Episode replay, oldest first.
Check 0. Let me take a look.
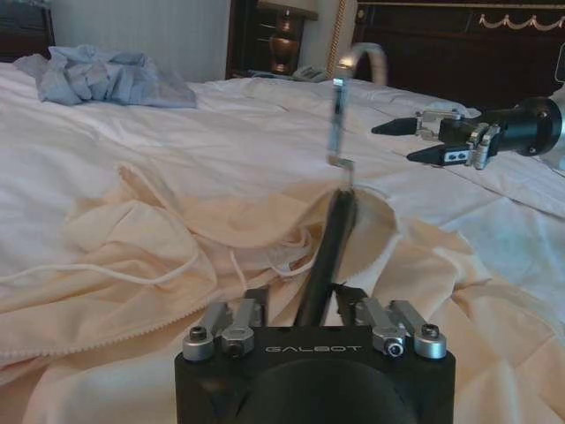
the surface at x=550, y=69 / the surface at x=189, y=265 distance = 1.80 m.
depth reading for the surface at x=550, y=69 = 1.46 m.
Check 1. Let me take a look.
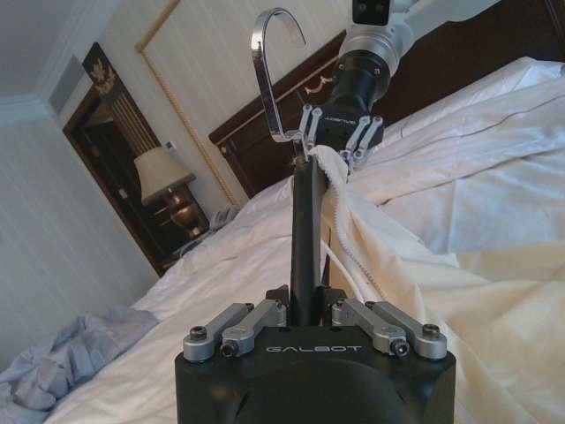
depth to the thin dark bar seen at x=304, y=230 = 0.24 m.
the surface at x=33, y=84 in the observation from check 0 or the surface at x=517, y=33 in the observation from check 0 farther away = The surface at x=517, y=33 in the observation from check 0.
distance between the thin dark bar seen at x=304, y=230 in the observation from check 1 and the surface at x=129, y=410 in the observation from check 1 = 0.50 m.
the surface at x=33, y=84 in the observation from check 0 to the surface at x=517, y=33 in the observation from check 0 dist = 1.87 m.
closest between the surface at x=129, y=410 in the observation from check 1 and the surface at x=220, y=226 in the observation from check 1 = The surface at x=129, y=410 in the observation from check 1.
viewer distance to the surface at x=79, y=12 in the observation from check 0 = 2.78 m.
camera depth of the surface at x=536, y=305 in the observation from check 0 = 0.30 m.
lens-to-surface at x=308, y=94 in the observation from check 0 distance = 1.28 m.
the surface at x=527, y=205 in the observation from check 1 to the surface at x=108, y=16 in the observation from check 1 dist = 2.95 m.
